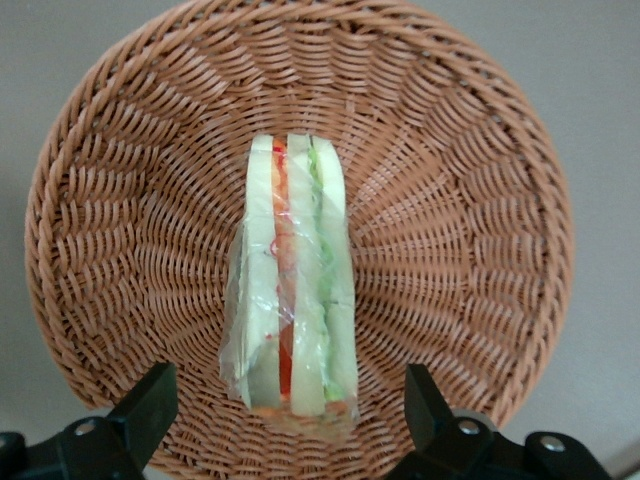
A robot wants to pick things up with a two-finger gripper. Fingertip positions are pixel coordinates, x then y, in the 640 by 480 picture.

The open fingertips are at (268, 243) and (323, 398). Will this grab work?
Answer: No

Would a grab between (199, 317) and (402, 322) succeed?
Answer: Yes

